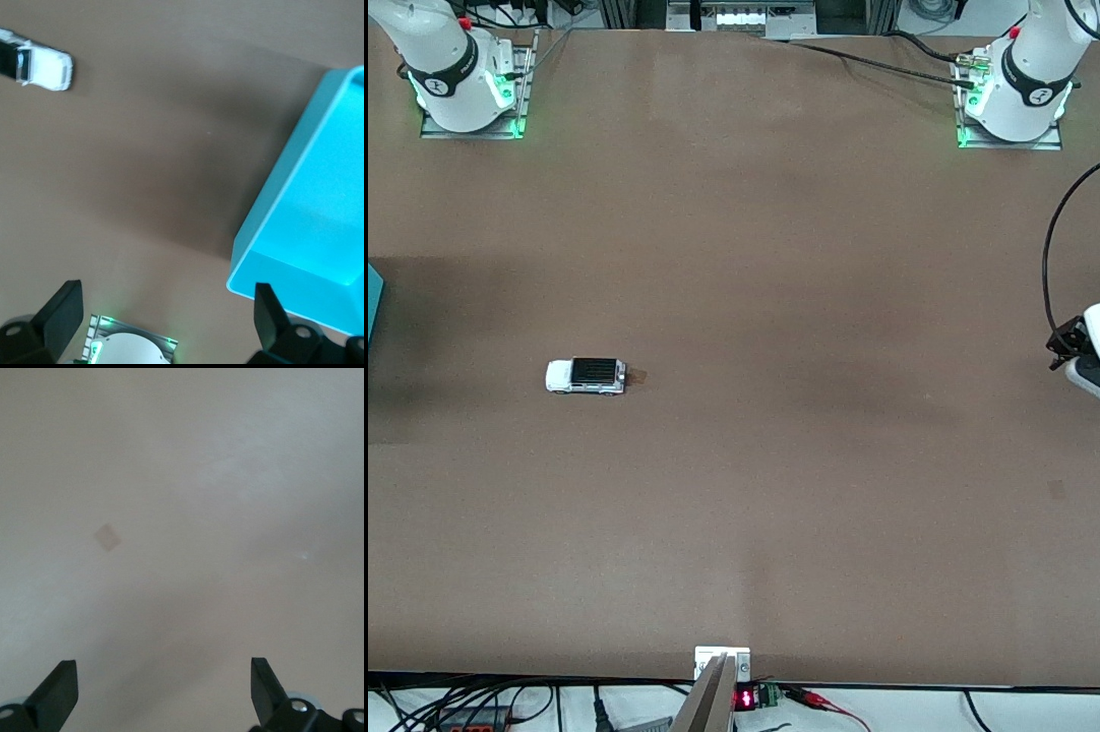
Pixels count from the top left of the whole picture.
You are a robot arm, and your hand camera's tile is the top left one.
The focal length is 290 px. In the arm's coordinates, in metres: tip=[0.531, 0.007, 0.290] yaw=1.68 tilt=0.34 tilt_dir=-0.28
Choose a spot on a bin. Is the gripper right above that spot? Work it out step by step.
Bin: at (301, 190)
Spot straight below the gripper: (206, 141)
Gap right in the picture: about 0.145 m
Gap up in the picture: about -0.072 m
Picture right, in the arm's axes = (cos(yaw), sin(yaw)) = (cos(1.68), sin(1.68)) = (-0.109, 0.994)
Picture up, in the arm's axes = (-sin(yaw), cos(yaw)) = (-0.994, -0.109)
Move = gap right * picture right + gap up * picture up = 0.145 * (-0.109, 0.994) + (-0.072) * (-0.994, -0.109) = (0.056, 0.152) m
Goal = tip + move = (0.531, 0.007) + (0.056, 0.152) = (0.587, 0.159) m
Length of the move = sqrt(0.056^2 + 0.152^2) = 0.162 m
Lined up (within 0.02 m)? 0.162 >= 0.02, so no
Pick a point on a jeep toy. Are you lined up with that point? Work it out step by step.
Jeep toy: at (18, 57)
Spot straight below the gripper: (206, 141)
Gap right in the picture: about -0.236 m
Gap up in the picture: about 0.116 m
Picture right, in the arm's axes = (cos(yaw), sin(yaw)) = (cos(1.68), sin(1.68)) = (-0.109, 0.994)
Picture up, in the arm's axes = (-sin(yaw), cos(yaw)) = (-0.994, -0.109)
Move = gap right * picture right + gap up * picture up = -0.236 * (-0.109, 0.994) + 0.116 * (-0.994, -0.109) = (-0.090, -0.247) m
Goal = tip + move = (0.531, 0.007) + (-0.090, -0.247) = (0.441, -0.240) m
Length of the move = sqrt((-0.090)^2 + (-0.247)^2) = 0.263 m
Lined up (within 0.02 m)? 0.263 >= 0.02, so no
